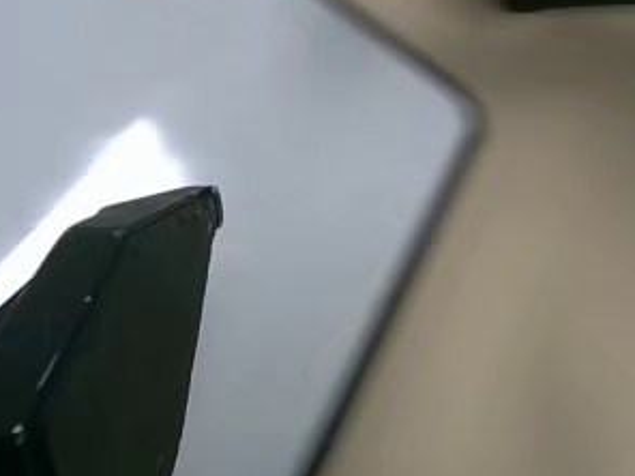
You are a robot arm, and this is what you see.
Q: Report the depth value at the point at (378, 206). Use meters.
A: 0.213 meters
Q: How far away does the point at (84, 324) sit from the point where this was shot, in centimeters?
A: 6.9 centimeters
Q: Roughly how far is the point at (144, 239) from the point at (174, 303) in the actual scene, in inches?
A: 0.4 inches
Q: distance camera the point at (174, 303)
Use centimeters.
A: 9.0 centimeters
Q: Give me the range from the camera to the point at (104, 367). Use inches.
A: 2.8 inches
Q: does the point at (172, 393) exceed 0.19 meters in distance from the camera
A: No
